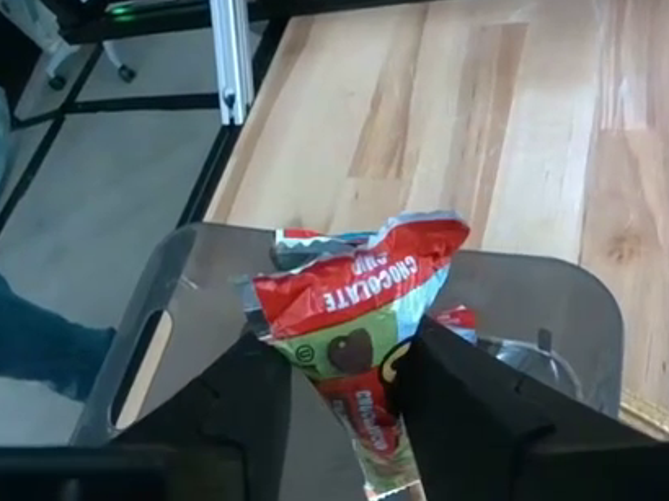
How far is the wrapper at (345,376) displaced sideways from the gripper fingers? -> left by 0.3 cm
